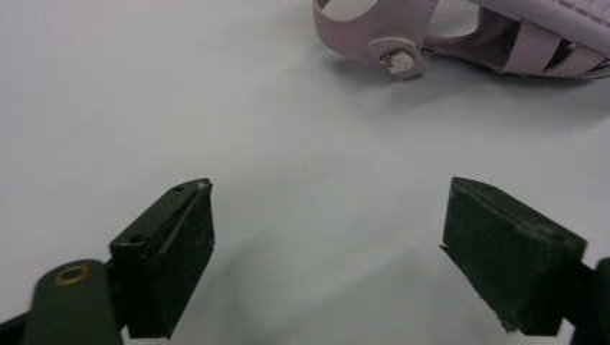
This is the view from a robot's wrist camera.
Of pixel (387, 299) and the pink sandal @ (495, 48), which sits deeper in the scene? the pink sandal @ (495, 48)
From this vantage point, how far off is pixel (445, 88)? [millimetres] 171 mm
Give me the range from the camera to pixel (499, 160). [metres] 0.143 m
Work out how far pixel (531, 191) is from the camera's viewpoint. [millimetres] 133 mm
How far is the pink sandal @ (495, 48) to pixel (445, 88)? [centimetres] 3.2 cm
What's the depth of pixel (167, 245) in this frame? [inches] 2.6 in
